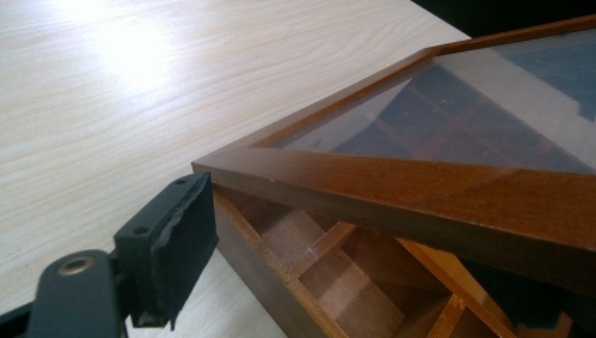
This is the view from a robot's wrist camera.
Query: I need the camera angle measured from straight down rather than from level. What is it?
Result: 40 deg
